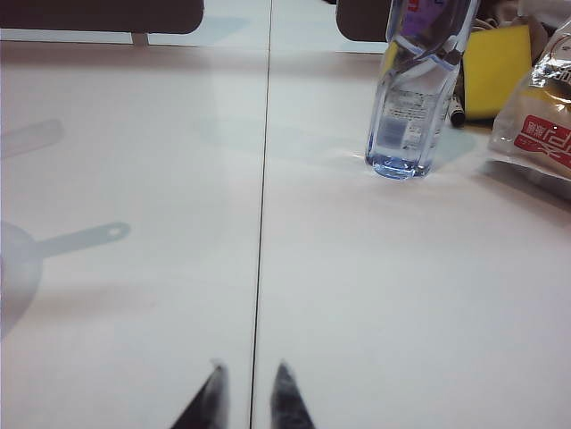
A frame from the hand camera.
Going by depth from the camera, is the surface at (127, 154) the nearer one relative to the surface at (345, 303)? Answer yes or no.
no
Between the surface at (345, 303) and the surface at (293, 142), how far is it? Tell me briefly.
Estimated: 0.209 metres.
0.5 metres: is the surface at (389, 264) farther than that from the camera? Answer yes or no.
no
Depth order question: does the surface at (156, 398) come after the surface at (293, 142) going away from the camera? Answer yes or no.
no
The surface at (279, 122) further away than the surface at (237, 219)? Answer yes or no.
yes
